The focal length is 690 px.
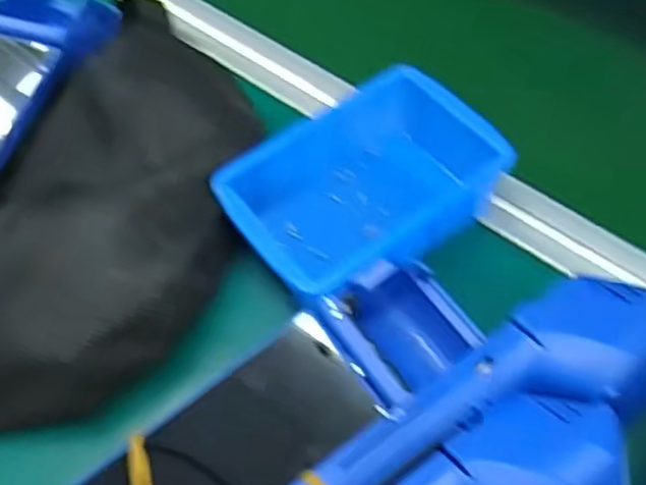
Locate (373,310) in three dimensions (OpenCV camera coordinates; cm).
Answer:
(2.8, 3.8, 38.2)

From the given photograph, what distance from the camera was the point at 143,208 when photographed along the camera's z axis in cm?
37.0

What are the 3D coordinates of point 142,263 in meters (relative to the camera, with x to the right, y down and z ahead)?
(-0.093, 0.011, 0.355)

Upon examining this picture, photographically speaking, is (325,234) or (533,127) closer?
(325,234)

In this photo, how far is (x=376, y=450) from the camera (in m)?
0.278

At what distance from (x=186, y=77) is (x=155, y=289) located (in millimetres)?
145

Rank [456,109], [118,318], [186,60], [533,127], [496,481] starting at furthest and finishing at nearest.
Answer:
[533,127]
[186,60]
[456,109]
[118,318]
[496,481]

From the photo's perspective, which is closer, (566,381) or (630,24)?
(566,381)

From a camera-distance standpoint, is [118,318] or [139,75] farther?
[139,75]

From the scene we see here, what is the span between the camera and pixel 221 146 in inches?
15.74

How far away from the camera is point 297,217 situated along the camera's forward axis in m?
0.416

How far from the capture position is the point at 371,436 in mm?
280

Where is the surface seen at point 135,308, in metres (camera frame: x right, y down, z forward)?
(-0.095, 0.033, 0.347)

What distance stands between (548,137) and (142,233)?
0.601 metres

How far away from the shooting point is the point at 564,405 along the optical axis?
27.9cm

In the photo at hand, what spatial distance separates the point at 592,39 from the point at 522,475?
2.162ft

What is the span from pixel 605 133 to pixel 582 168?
0.045 metres

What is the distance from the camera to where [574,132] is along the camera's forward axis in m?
0.796

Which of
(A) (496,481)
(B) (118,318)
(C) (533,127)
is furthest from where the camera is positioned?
(C) (533,127)

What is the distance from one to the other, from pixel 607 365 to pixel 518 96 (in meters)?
0.639

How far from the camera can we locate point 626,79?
0.752 metres

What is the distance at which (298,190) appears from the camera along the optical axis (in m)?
0.417

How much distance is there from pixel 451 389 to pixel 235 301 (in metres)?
0.163
